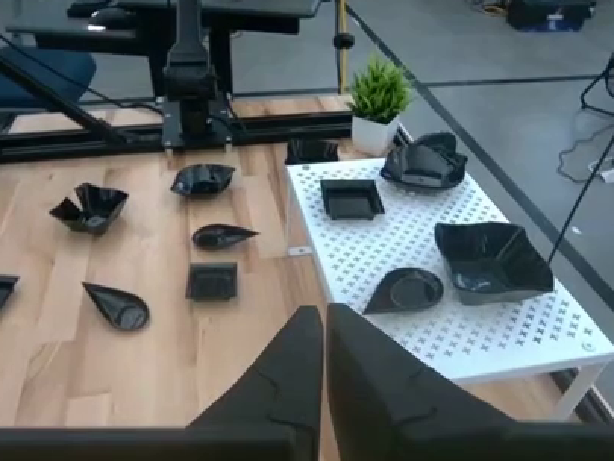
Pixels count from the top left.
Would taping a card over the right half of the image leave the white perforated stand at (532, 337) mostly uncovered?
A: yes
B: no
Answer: B
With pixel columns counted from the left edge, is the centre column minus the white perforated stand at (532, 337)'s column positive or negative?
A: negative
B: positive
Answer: A
